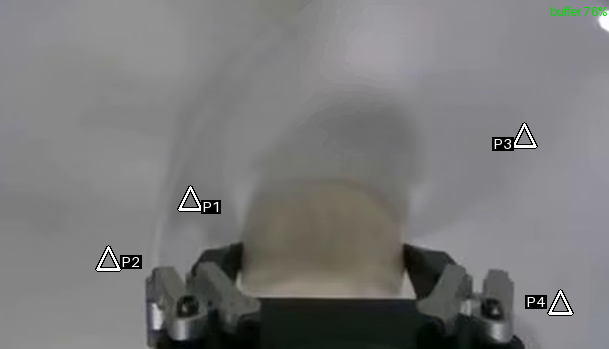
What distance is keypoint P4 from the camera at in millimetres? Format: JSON {"value_mm": 250}
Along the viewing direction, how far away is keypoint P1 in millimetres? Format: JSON {"value_mm": 229}
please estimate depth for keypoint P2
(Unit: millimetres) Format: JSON {"value_mm": 241}
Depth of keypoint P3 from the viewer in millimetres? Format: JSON {"value_mm": 253}
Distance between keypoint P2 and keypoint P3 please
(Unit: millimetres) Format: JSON {"value_mm": 233}
